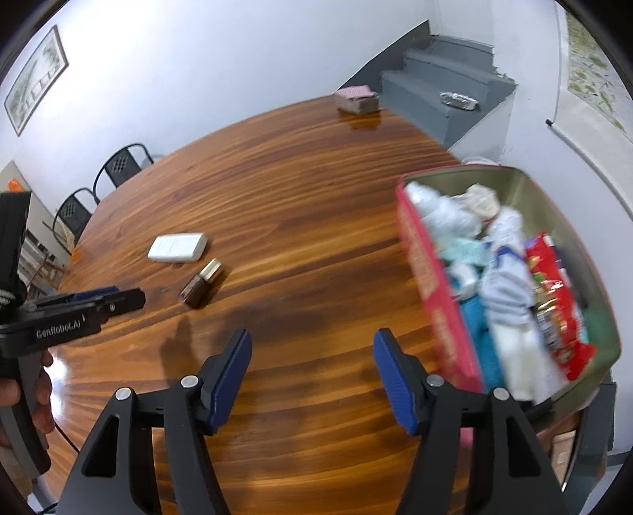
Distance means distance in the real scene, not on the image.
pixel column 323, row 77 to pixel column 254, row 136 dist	1393 mm.
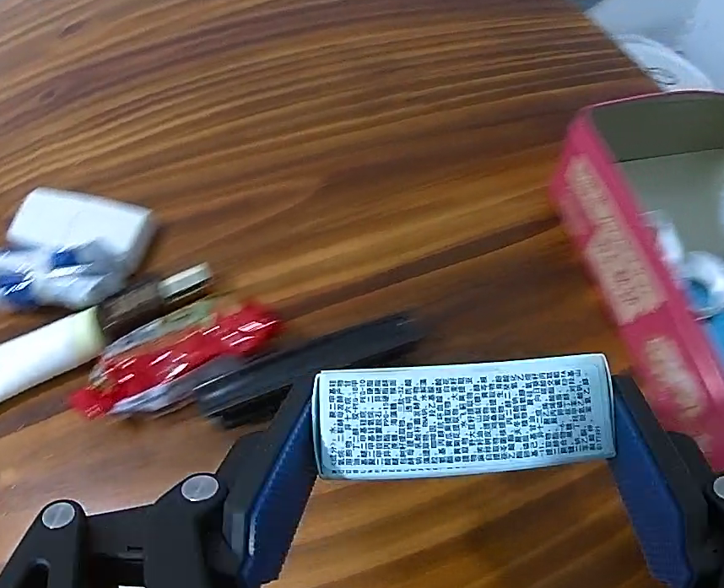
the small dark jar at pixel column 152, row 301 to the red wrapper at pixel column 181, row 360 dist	39 mm.
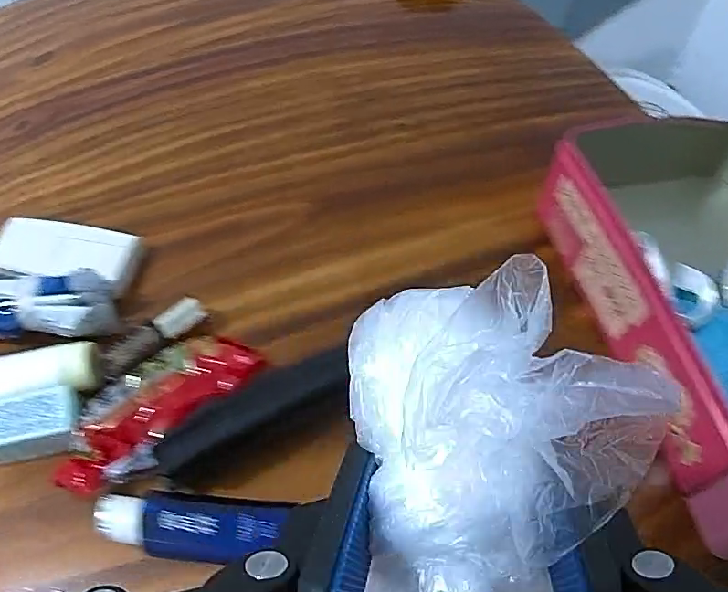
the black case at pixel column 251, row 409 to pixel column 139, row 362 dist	67 mm.
